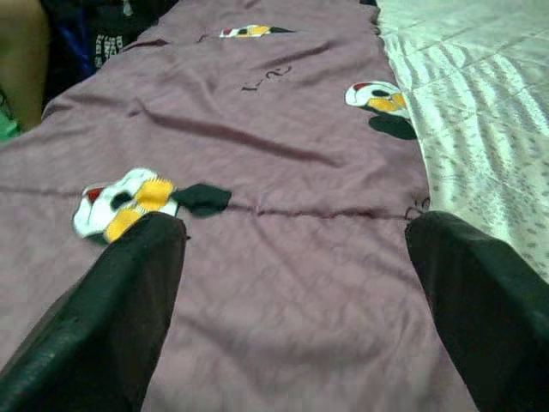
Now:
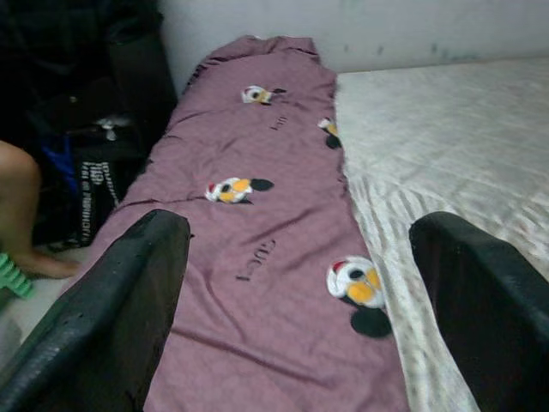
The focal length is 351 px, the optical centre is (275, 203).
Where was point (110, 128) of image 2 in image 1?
[126, 0]
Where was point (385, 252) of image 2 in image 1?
[416, 87]
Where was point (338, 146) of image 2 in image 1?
[373, 4]
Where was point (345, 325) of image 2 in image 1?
[362, 124]
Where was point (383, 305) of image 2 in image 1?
[407, 118]
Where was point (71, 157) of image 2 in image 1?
[85, 31]
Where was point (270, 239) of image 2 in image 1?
[286, 65]
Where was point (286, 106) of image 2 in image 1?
out of view
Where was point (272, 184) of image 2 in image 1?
[294, 32]
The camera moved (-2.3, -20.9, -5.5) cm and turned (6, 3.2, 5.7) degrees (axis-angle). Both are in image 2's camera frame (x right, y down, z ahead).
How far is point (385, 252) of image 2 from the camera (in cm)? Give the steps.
In image 1: (416, 87)
Lens distortion: small
Corrected for the turn = (416, 87) rotated by (-6, -3.2, -5.7) degrees = (380, 117)
Parallax in y = 117 - 252 = -135 px
Pixels from centre = 117 - 203 = -86 px
Depth = (focal length · move down - pixels from centre · move ahead) / parallax = (351 · (-20.9) - (-86) · (-5.5)) / (-135) = (-7335.9 - 473) / (-135) = -7808.9 / (-135) = 57.8 cm
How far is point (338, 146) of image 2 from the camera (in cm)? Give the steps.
In image 1: (373, 4)
Lens distortion: small
Corrected for the turn = (373, 4) rotated by (-6, -3.2, -5.7) degrees = (331, 45)
Parallax in y = 45 - 146 = -101 px
Pixels from centre = 45 - 203 = -158 px
Depth = (focal length · move down - pixels from centre · move ahead) / parallax = (351 · (-20.9) - (-158) · (-5.5)) / (-101) = (-7335.9 - 869) / (-101) = -8204.9 / (-101) = 81.2 cm
